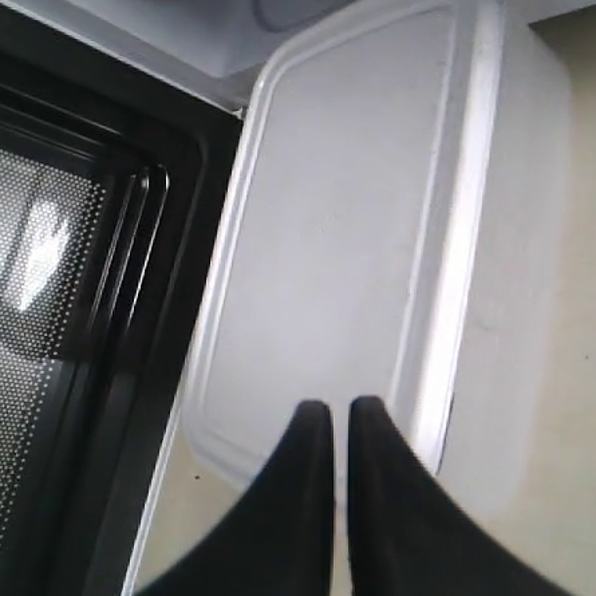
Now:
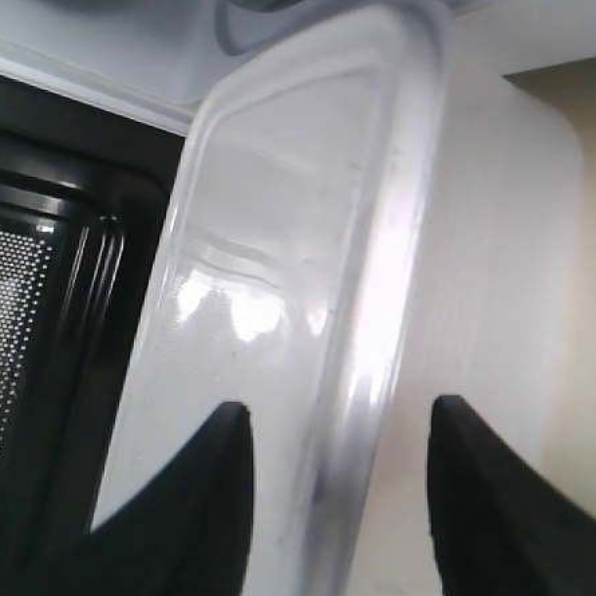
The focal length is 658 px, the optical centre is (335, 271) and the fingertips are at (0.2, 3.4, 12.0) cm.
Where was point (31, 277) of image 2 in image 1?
[88, 215]
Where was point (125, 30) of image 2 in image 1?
[180, 14]
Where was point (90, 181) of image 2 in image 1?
[142, 135]
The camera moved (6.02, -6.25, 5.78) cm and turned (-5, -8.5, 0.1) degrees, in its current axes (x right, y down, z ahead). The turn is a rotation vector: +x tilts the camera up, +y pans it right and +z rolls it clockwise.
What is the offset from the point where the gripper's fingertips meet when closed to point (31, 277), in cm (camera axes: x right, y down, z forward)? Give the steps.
In image 1: (88, 215)
Lens distortion: small
Corrected for the turn = (88, 215) rotated by (5, 8.5, -0.1) degrees = (192, 161)
Shift in x = 192 - 31 = 161 px
Pixels from centre = 192 - 335 = -143 px
Depth = (focal length × move right - pixels from centre × move ahead) / shift = (658 × 6.02 - (-143) × 5.78) / 161 = (3961.16 - (-826.54)) / 161 = 4787.7 / 161 = 29.7 cm
Right of the camera ≈ -13.6 cm
Down from the camera ≈ 0.3 cm
From the fingertips = (right, down, depth) - fingertips = (-13.6, 0.3, 29.7) - (0.2, 3.4, 12.0) = (-13.8, -3.1, 17.7) cm
Between the fingers? no
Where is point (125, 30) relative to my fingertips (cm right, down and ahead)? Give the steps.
In image 1: (180, 14)
Lens distortion: small
Corrected for the turn = (180, 14) rotated by (5, 8.5, -0.1) degrees = (276, -47)
Shift in x = 276 - 125 = 151 px
Pixels from centre = 276 - 335 = -59 px
Depth = (focal length × move right - pixels from centre × move ahead) / shift = (658 × 6.02 - (-59) × 5.78) / 151 = (3961.16 - (-341.02)) / 151 = 4302.18 / 151 = 28.5 cm
Right of the camera ≈ -9.0 cm
Down from the camera ≈ -10.3 cm
From the fingertips = (right, down, depth) - fingertips = (-9.0, -10.3, 28.5) - (0.2, 3.4, 12.0) = (-9.2, -13.7, 16.5) cm
Between the fingers? no
